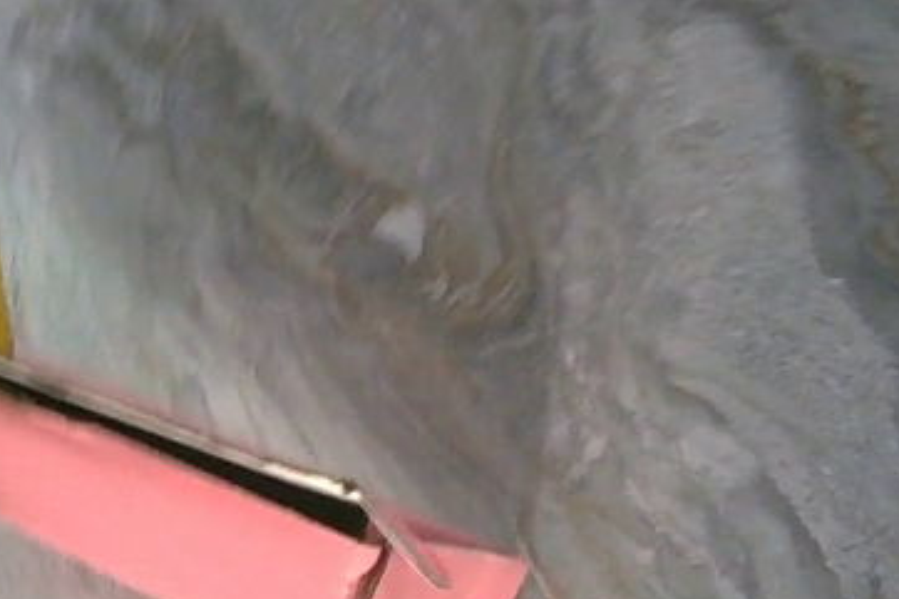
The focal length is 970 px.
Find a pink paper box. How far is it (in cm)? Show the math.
Location: (266, 548)
Edge pixels: (152, 597), (219, 442)
Size in the image = sqrt((219 - 152)^2 + (597 - 442)^2) = 169 px
True size: about 3.5 cm
Distance from the camera = focal length * true size / size in the image = 970 * 3.5 / 169 = 20.1 cm
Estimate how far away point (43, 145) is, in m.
0.420
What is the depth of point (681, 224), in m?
0.318
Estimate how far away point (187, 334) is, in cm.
37.1
